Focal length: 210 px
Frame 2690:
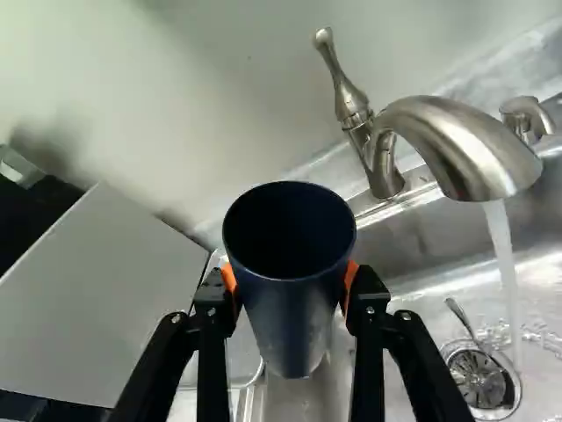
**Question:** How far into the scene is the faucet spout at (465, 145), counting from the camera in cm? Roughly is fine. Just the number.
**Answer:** 13

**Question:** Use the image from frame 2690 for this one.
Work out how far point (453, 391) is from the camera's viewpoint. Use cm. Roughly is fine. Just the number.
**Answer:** 8

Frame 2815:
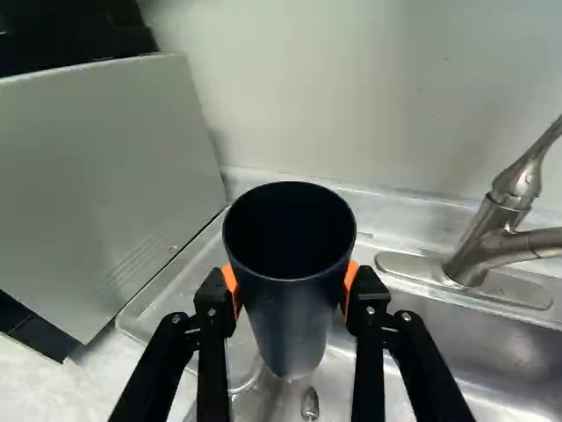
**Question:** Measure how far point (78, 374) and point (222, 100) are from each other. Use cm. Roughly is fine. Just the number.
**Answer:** 50

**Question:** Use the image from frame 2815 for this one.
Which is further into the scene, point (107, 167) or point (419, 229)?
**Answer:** point (419, 229)

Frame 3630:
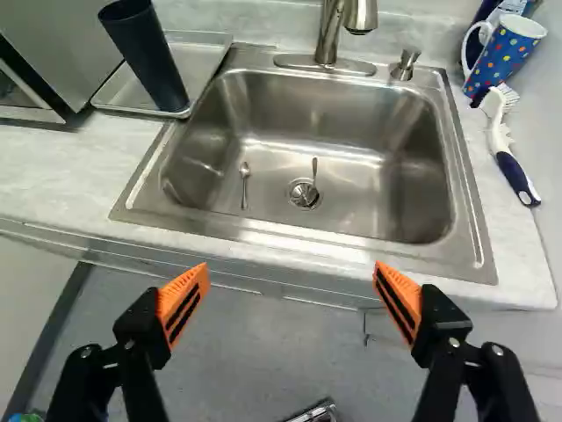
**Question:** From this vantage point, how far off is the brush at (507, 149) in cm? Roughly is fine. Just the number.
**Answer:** 40

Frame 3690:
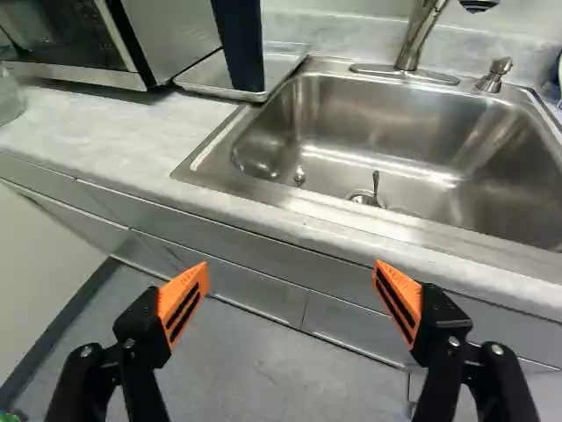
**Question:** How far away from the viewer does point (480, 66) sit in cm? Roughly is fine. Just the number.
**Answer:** 51

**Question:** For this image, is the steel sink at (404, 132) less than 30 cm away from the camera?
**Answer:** no

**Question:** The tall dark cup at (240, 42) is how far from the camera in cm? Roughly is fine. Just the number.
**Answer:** 38

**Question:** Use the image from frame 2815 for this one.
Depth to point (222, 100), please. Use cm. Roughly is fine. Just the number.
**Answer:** 43

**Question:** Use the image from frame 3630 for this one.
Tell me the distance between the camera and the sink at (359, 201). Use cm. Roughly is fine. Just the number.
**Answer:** 62

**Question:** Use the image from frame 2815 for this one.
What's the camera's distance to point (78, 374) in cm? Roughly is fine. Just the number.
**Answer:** 27

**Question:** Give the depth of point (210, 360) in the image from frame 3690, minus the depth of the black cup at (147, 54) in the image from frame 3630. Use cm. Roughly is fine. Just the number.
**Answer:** 54

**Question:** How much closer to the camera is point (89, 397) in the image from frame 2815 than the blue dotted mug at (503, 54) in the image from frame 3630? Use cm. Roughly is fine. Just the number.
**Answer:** 14

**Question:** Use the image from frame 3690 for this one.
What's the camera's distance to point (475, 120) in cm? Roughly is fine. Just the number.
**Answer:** 49

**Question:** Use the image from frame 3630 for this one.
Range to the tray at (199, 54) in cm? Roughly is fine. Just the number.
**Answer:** 56

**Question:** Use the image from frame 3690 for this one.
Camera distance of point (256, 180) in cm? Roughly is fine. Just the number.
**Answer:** 31

